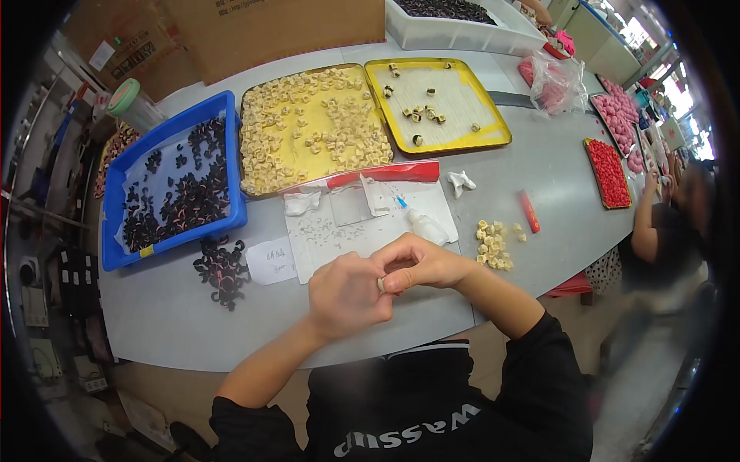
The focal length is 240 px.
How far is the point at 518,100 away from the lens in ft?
1.307

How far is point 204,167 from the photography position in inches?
13.16

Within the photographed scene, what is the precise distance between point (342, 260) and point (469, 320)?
243 mm

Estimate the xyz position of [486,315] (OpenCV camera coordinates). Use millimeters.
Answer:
(179, 127, 290)

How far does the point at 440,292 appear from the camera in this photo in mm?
326

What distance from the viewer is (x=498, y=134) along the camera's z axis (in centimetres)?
36.8

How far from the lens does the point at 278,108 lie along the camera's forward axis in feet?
1.205

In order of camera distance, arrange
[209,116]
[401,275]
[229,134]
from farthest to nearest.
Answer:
[209,116], [229,134], [401,275]

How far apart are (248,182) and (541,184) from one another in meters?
0.520

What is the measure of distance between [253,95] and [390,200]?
319mm

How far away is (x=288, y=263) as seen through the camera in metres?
0.322

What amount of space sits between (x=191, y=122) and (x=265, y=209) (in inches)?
9.41

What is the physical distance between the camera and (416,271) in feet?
0.704

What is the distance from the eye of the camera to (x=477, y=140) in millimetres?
364

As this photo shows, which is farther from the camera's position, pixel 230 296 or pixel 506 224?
pixel 506 224

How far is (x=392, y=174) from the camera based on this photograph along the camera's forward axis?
331 mm

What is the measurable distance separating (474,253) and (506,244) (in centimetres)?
6.6

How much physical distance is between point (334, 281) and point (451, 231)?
0.689 feet

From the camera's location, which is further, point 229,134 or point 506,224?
point 506,224

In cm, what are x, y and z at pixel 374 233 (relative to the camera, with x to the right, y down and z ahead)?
(1.8, 0.8, 33.3)

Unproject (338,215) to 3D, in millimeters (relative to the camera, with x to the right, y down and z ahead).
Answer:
(-32, -17, 333)

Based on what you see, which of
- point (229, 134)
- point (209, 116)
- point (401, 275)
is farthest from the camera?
point (209, 116)
